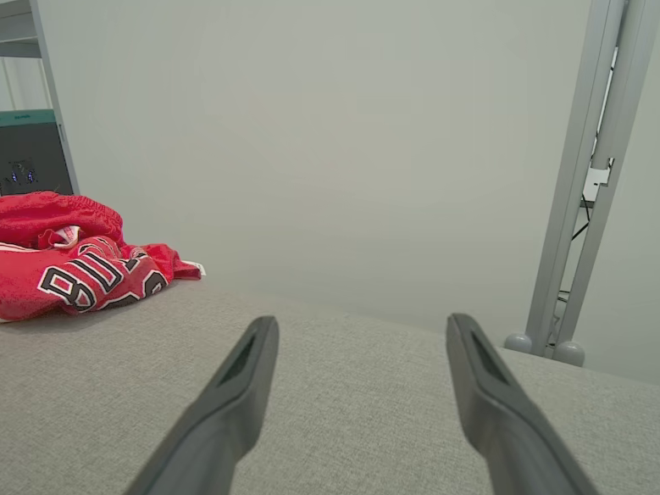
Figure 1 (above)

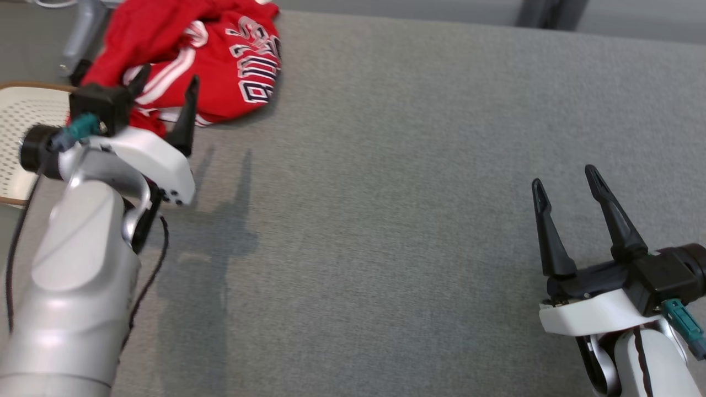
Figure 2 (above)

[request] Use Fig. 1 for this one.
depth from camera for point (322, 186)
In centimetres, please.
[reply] 66.9 centimetres
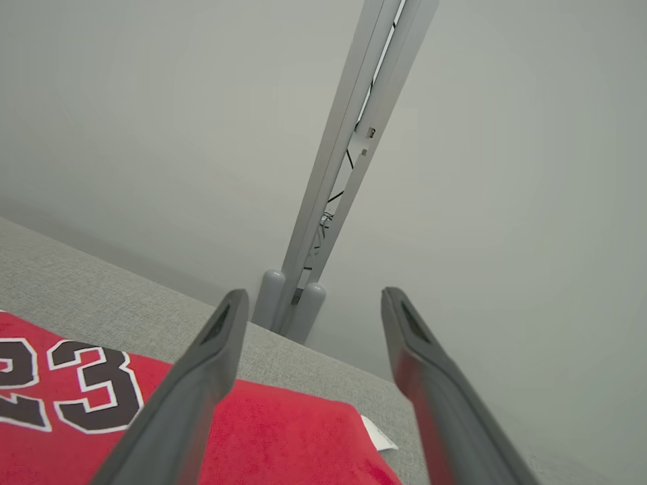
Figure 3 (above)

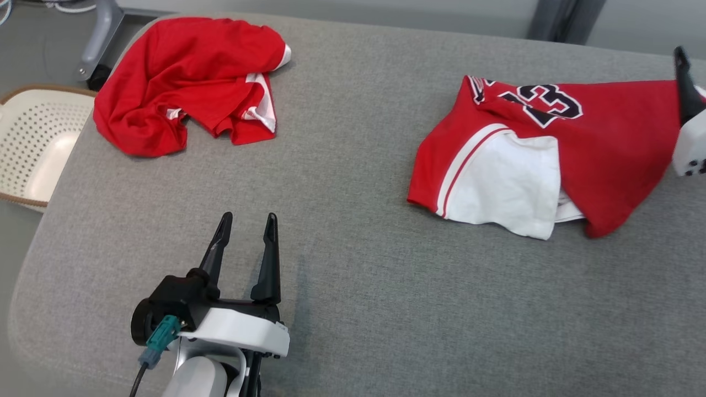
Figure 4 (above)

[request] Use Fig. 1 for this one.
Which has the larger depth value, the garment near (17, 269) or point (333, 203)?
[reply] point (333, 203)
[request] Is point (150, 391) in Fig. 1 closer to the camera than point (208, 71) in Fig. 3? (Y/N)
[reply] Y
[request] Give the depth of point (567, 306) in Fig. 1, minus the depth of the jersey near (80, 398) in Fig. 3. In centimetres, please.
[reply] 35.8 centimetres
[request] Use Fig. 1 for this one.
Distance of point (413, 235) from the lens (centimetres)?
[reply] 62.2 centimetres
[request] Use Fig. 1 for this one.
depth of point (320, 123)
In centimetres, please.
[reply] 63.7 centimetres
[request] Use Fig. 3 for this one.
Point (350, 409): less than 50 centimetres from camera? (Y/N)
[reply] Y
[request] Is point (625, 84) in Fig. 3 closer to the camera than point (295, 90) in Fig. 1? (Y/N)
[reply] Y
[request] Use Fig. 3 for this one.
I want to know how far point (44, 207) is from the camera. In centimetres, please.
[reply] 58.4 centimetres
